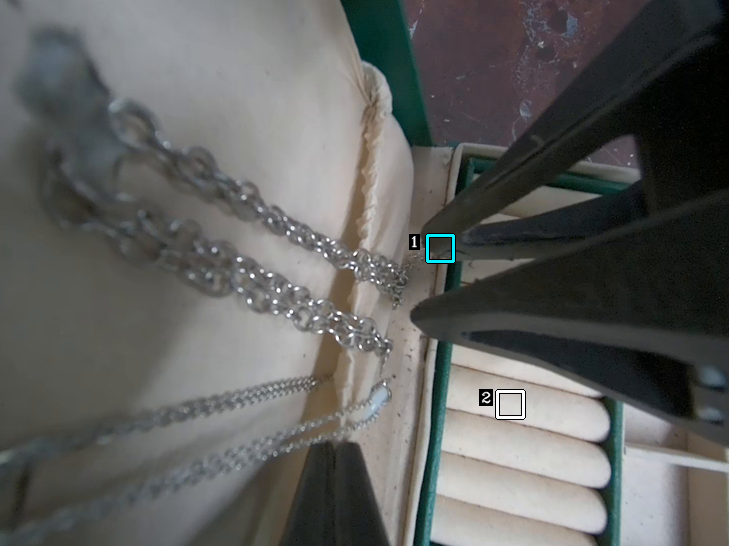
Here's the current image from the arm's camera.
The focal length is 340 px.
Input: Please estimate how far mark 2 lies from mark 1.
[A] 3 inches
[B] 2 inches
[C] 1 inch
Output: A
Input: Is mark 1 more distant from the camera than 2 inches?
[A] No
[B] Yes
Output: B
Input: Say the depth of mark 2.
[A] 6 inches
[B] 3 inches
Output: A
